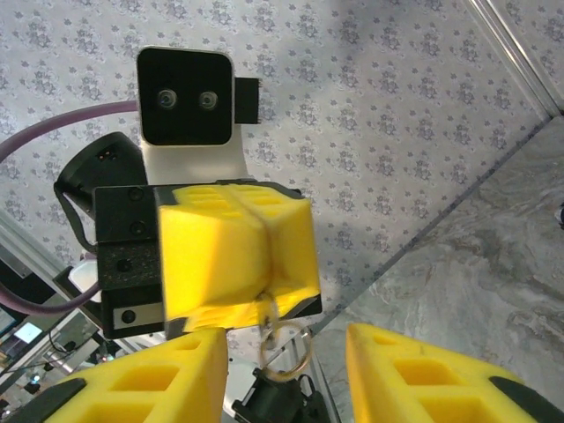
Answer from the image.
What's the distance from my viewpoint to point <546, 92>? 0.730 m, roughly.
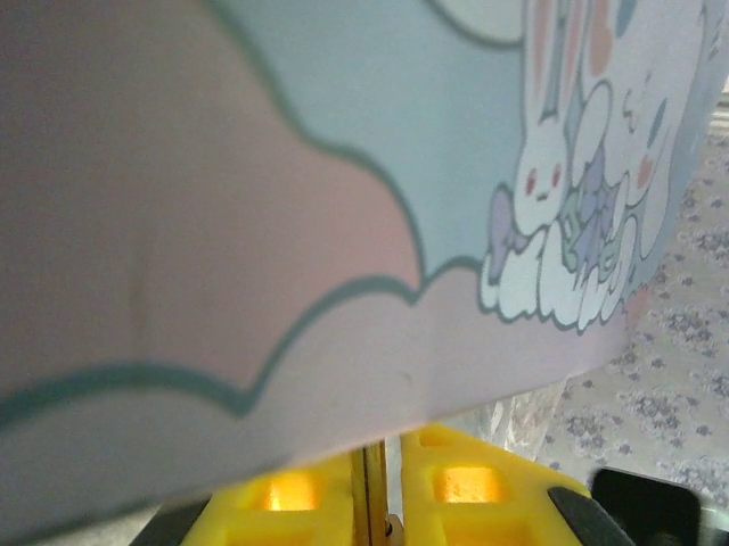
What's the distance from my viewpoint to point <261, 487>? 0.063 m, roughly.
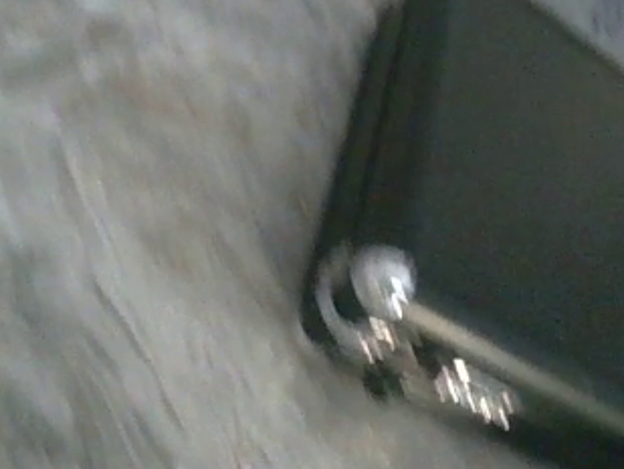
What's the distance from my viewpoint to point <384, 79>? 0.331 m, roughly.
